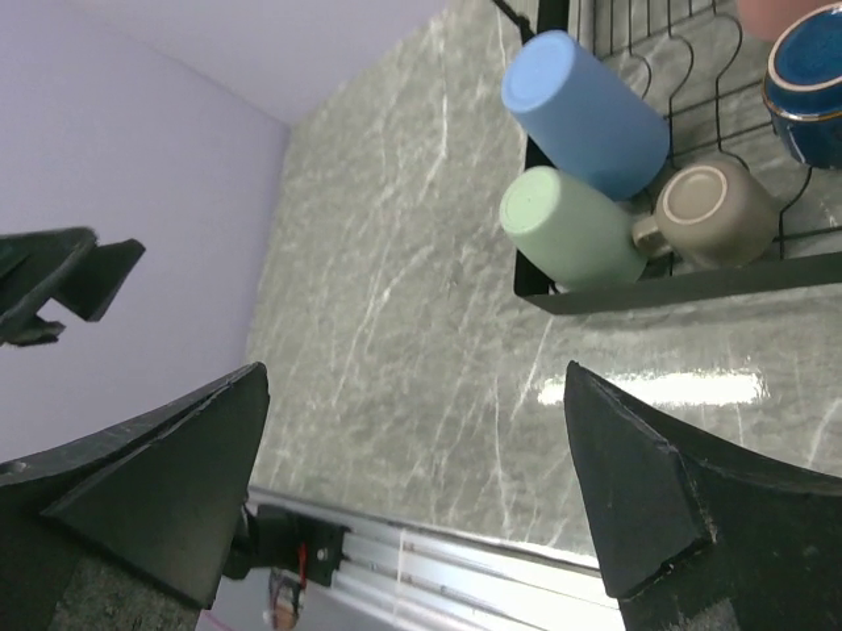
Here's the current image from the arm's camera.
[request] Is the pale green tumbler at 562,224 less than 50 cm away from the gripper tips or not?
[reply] Yes.
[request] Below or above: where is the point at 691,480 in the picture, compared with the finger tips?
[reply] Below.
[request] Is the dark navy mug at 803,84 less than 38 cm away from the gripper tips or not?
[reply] Yes.
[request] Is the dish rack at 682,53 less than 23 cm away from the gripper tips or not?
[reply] No.
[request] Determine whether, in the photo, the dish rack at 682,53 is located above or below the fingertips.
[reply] Above.
